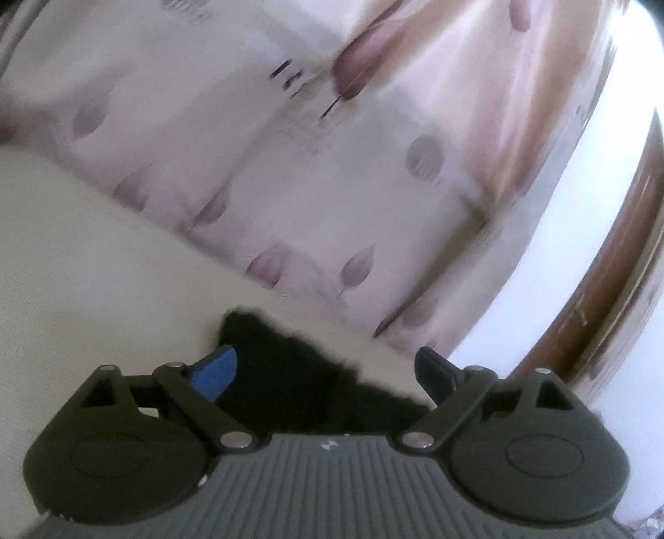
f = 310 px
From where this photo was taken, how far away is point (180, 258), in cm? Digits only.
38.5
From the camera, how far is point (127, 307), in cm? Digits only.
24.1
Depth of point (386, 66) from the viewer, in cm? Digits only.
36.5
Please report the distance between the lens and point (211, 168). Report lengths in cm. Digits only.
41.1
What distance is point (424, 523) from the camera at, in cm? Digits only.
3.6
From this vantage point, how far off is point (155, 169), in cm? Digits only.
39.3
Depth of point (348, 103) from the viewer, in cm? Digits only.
38.5
